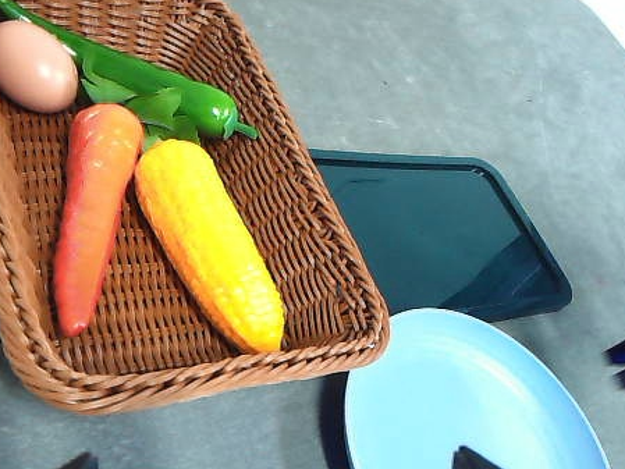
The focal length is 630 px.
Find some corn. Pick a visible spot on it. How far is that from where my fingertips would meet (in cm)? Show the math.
Where the fingertips would meet: pixel (282, 467), depth ≈ 12.3 cm
Corn: pixel (188, 206), depth ≈ 34.1 cm
Forward = object depth − fingertip depth = 34.1 − 12.3 = 21.8 cm
Right of the fingertips ≈ -4.9 cm
Down from the fingertips ≈ -8.8 cm
Total distance = √(forward² + right² + down²) = √(21.8² + (-4.9)² + (-8.8)²) = 24.0 cm
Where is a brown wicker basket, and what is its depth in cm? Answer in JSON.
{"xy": [148, 352], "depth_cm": 33.3}
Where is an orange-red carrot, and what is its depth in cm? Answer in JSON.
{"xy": [107, 132], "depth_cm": 34.7}
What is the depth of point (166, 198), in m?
0.345
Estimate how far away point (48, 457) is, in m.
0.297
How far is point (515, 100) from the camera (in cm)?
73.9
